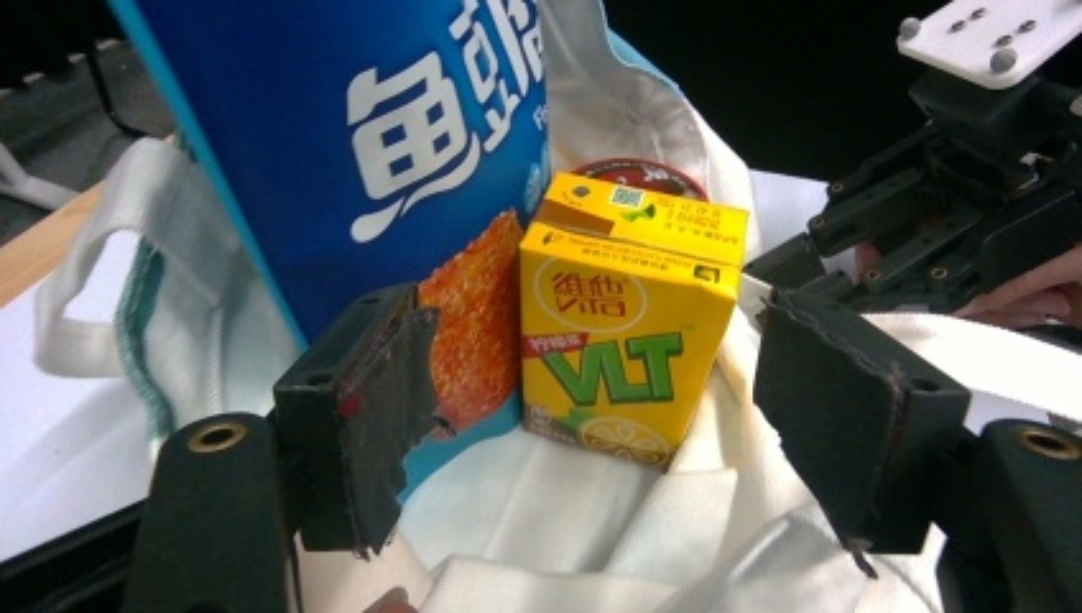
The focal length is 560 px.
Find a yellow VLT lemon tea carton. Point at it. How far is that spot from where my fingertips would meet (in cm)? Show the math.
Where the fingertips would meet: pixel (588, 343), depth ≈ 11.4 cm
Yellow VLT lemon tea carton: pixel (629, 251), depth ≈ 15.8 cm
Forward = object depth - fingertip depth = 15.8 - 11.4 = 4.4 cm
Right of the fingertips ≈ 1.5 cm
Down from the fingertips ≈ -2.3 cm
Distance = sqrt(forward^2 + right^2 + down^2) = sqrt(4.4^2 + 1.5^2 + (-2.3)^2) = 5.2 cm
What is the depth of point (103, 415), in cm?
24.5
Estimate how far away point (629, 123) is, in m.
0.265
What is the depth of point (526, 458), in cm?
23.3
